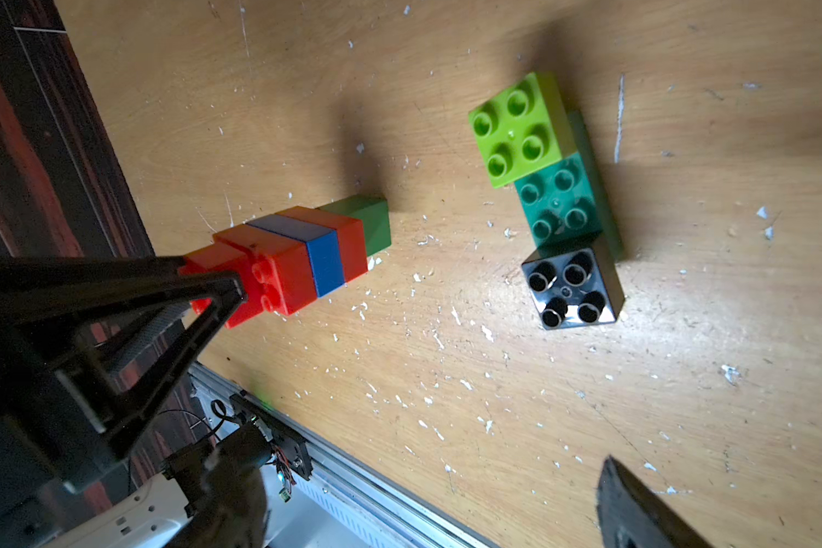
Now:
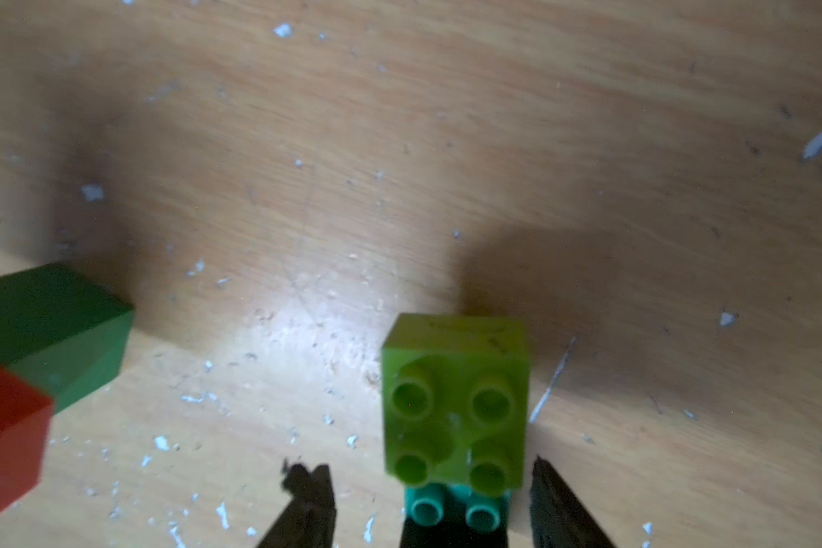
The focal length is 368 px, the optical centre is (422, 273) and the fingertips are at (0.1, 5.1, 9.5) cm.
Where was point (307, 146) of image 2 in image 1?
[432, 61]
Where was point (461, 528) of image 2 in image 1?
[569, 236]
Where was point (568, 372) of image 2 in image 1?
[628, 107]
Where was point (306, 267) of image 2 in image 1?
[451, 130]
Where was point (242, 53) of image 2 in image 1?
[395, 35]
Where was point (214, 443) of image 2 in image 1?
[439, 267]
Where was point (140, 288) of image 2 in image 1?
[386, 188]
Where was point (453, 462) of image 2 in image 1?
[518, 160]
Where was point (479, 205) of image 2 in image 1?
[525, 29]
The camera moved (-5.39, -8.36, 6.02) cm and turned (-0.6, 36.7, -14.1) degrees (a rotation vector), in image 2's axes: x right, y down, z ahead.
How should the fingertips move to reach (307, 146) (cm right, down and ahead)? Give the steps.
Match in image 1: (432, 61)
Lens distortion: small, but non-square pixels can throw off triangulation
Depth ~ 10.7 cm
Right of the camera ~ -3.4 cm
Down from the camera ~ -3.5 cm
From the fingertips = (right, down, depth) - fingertips = (-3.4, -3.5, 10.7) - (0.1, 5.1, 9.5) = (-3.5, -8.6, 1.2) cm
Would closing now pinch that exact spot? no
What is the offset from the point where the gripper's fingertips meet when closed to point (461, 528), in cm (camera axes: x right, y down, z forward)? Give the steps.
Match in image 1: (569, 236)
Lens distortion: small
With the camera's turn undone = (569, 236) rotated by (0.6, -36.7, 14.1) degrees = (331, 240)
Parallax in y = 240 - 528 = -288 px
Pixels from centre = 240 - 273 = -33 px
Depth = (focal length * move down - pixels from centre * move ahead) / parallax = (368 * (-8.36) - (-33) * 6.02) / (-288) = (-3076.48 - (-198.66)) / (-288) = -2877.82 / (-288) = 10.0 cm
Right of the camera ~ 1.0 cm
Down from the camera ~ 6.5 cm
From the fingertips = (right, down, depth) - fingertips = (1.0, 6.5, 10.0) - (0.1, 5.1, 9.5) = (0.9, 1.4, 0.5) cm
Would closing now pinch that exact spot? maybe
